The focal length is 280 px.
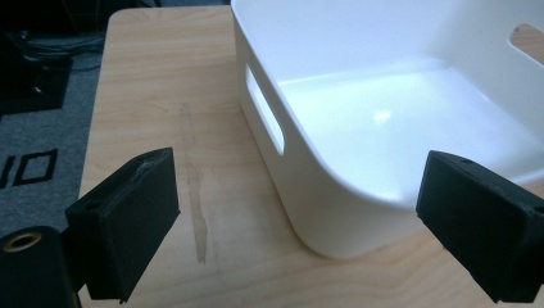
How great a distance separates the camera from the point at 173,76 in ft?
0.945

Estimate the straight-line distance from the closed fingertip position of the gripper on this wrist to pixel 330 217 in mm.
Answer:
44

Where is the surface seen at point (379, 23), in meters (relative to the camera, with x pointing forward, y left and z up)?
(0.283, -0.109, 0.134)

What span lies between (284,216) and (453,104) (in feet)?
0.740

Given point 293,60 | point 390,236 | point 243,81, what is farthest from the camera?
point 293,60

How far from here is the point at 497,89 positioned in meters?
0.286

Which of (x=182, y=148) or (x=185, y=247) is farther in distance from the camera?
(x=182, y=148)

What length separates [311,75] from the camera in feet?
0.967

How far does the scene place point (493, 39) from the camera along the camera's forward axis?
0.280m

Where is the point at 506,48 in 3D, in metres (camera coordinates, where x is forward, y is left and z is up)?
(0.271, -0.229, 0.104)

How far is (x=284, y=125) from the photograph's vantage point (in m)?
0.148

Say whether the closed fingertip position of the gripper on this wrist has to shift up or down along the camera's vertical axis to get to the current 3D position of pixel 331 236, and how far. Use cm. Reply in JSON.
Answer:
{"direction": "down", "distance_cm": 4.0}

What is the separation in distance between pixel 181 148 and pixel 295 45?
14.4 cm

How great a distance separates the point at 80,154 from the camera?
3.063 feet

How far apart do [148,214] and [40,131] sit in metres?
1.202

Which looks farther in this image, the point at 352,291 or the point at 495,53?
the point at 495,53

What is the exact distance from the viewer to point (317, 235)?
0.547 feet

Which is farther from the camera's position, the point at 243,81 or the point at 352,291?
the point at 243,81

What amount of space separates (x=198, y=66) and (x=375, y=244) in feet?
0.805

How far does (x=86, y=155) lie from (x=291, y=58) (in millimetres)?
200

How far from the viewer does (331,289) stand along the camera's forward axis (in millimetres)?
176

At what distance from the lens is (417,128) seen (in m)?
0.267

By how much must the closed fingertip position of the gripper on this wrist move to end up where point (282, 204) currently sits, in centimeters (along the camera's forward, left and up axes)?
(9.5, 0.2, -3.0)

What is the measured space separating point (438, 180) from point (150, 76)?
281 millimetres

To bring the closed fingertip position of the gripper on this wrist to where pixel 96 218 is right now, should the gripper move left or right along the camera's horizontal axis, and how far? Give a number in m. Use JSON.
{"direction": "left", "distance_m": 0.047}

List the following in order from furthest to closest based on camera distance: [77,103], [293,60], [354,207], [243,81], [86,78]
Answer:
[86,78]
[77,103]
[293,60]
[243,81]
[354,207]

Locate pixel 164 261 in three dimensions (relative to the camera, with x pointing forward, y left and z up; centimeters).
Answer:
(17.9, 6.9, -6.9)
